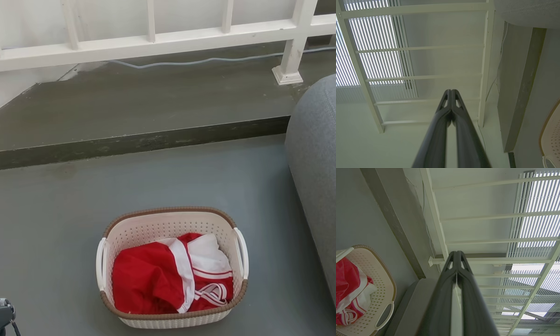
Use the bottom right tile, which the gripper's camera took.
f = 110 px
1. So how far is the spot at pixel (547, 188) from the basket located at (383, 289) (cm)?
Roughly 111 centimetres.
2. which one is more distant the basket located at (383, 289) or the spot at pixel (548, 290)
The spot at pixel (548, 290).
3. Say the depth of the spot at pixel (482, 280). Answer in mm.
Roughly 1289 millimetres.
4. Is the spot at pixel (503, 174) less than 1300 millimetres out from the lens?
Yes.
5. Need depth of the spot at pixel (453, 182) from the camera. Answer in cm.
Roughly 80 centimetres.
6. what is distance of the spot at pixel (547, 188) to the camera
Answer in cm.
Roughly 68 centimetres.
